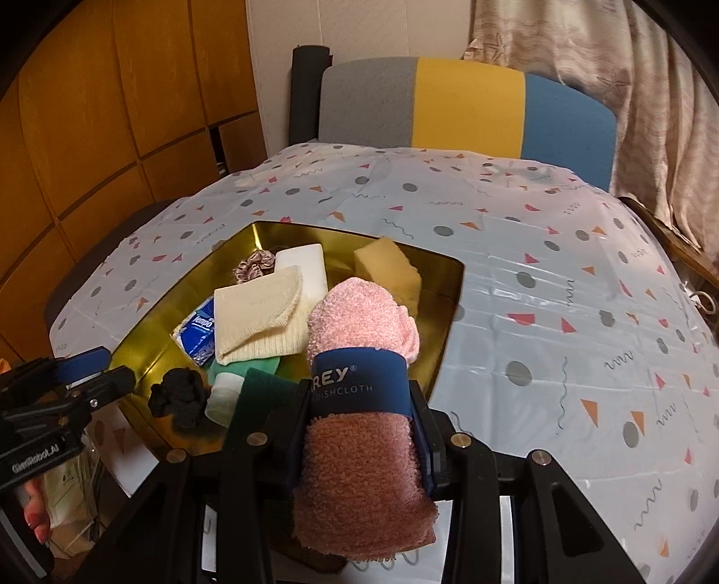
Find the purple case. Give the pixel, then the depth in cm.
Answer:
I don't see any purple case in this image.
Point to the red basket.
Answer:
I can't spot any red basket.
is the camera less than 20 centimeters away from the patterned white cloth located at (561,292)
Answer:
Nope.
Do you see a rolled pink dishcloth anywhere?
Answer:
Yep.
